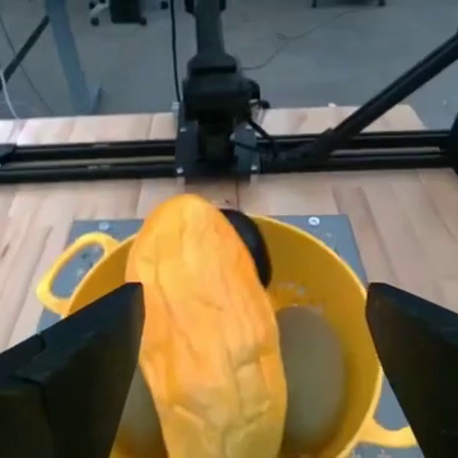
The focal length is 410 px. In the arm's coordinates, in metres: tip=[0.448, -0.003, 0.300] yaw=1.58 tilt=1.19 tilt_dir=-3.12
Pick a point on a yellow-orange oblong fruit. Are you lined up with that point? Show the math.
Yellow-orange oblong fruit: pixel (206, 319)
Spot straight below the gripper: (255, 383)
Offset right in the picture ≈ -0.016 m
Offset up in the picture ≈ 0.018 m
Picture right, in the arm's axes = (cos(yaw), sin(yaw)) = (cos(1.58), sin(1.58)) = (-0.009, 1.000)
Picture up, in the arm's axes = (-sin(yaw), cos(yaw)) = (-1.000, -0.009)
Move = offset right × picture right + offset up × picture up = -0.016 × (-0.009, 1.000) + 0.018 × (-1.000, -0.009) = (-0.018, -0.016) m
Goal = tip + move = (0.448, -0.003) + (-0.018, -0.016) = (0.430, -0.019) m
Length of the move = √((-0.018)² + (-0.016)²) = 0.024 m
Lined up (within 0.02 m)? 0.024 ≥ 0.02, so no
